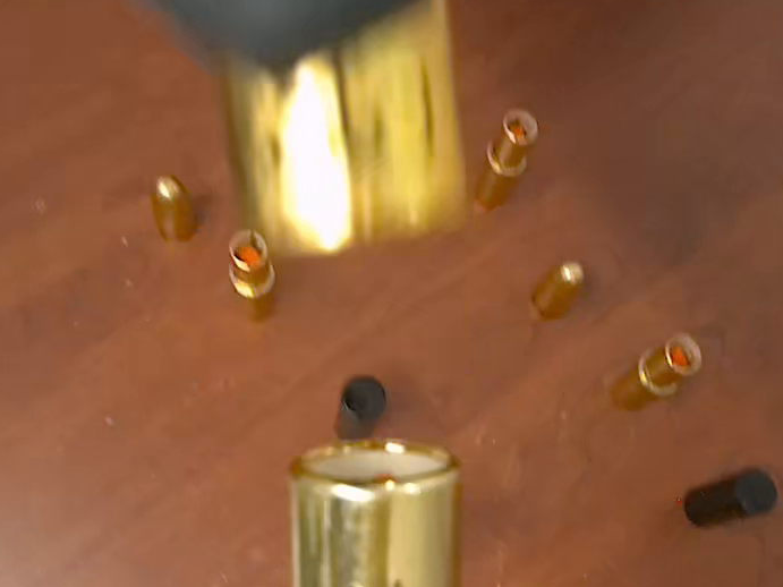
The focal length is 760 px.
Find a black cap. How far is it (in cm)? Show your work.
Pixel: (734, 498)
Edges: (686, 513), (774, 484)
Apparent size = √((774 − 686)² + (513 − 484)²) = 93 px
Real size ≈ 4.4 cm
Distance from the camera = focal length × real size / apparent size = 760 × 4.4 / 93 = 36.0 cm
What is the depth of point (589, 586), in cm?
36.4
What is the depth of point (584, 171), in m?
0.425
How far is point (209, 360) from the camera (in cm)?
37.2
